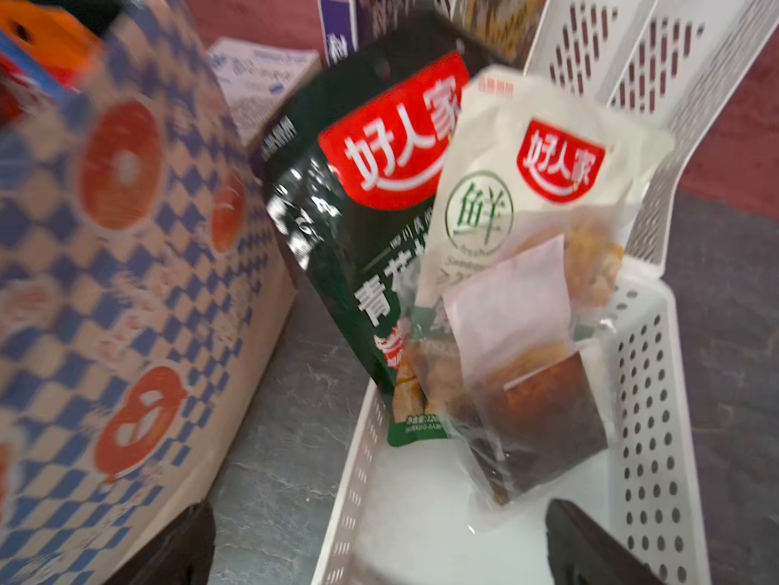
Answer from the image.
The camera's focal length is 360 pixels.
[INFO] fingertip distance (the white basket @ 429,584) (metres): 0.22
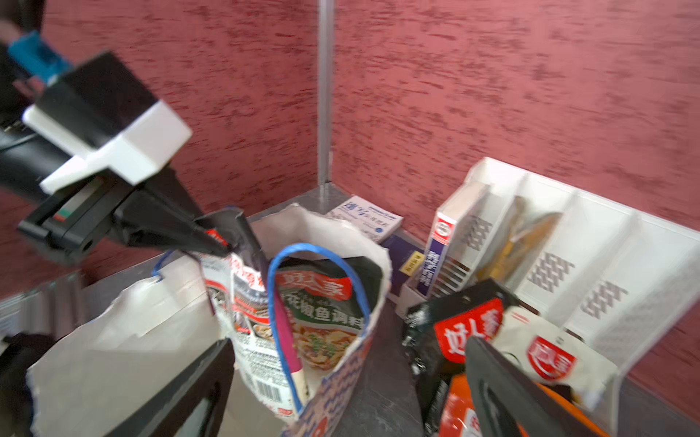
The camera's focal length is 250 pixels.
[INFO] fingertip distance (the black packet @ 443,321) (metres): 0.25
